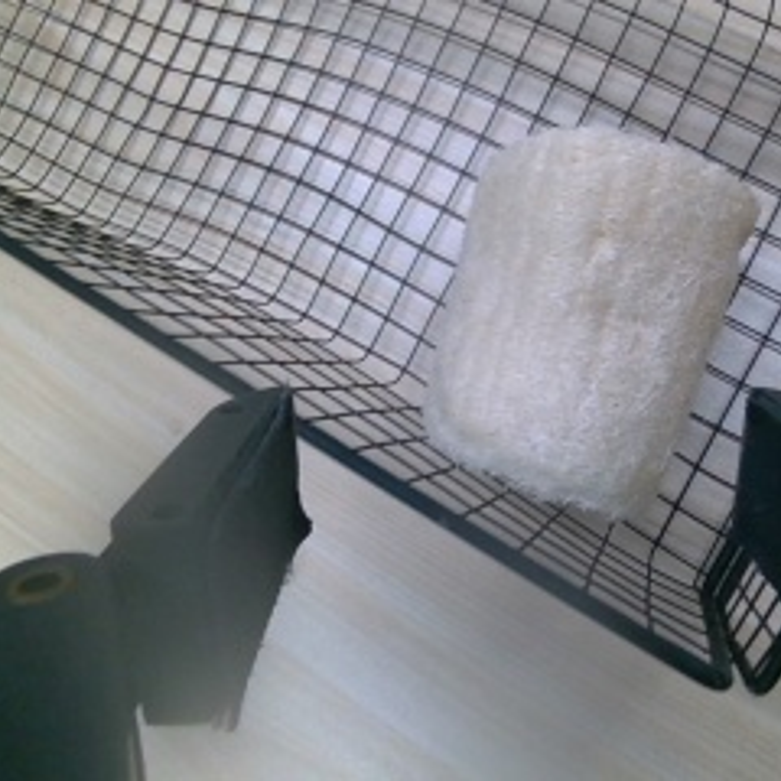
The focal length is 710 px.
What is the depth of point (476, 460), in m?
0.153
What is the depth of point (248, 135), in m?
0.249
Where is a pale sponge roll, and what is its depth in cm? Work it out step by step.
Position in the image: (587, 310)
Edge pixels: (523, 493), (638, 137)
Span in pixels = √((638 − 523)² + (493 − 137)²) = 374 px
Physical span ≈ 7.6 cm
Distance from the camera = focal length × physical span ÷ span in pixels = 710 × 7.6 ÷ 374 = 14.4 cm
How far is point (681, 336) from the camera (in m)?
0.148
